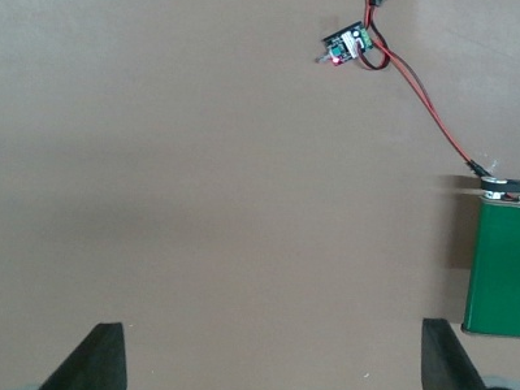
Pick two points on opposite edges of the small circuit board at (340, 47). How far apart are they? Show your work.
Physical size ~ 5.9 cm
Endpoints: (322, 56), (368, 34)
Apparent size = sqrt((368 - 322)**2 + (56 - 34)**2) = 51 px
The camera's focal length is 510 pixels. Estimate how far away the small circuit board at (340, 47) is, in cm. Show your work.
Distance = focal length * physical size / apparent size = 510 * 5.9 / 51 = 59.0 cm
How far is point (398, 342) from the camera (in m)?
0.641
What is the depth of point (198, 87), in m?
0.595
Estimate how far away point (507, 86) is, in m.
0.605
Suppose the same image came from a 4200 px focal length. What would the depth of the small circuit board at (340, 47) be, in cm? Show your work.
Distance = focal length * physical size / apparent size = 4200 * 5.9 / 51 = 485.9 cm
